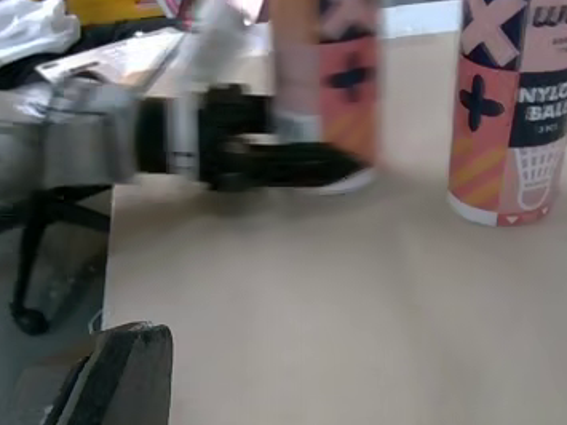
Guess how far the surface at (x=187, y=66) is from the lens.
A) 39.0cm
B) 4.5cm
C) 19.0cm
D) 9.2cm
A
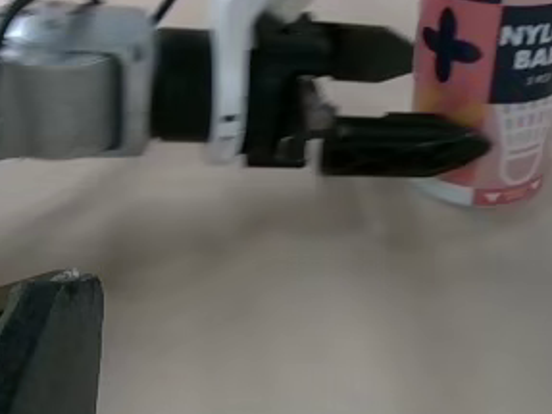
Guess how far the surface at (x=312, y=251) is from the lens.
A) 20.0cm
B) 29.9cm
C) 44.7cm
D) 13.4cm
B
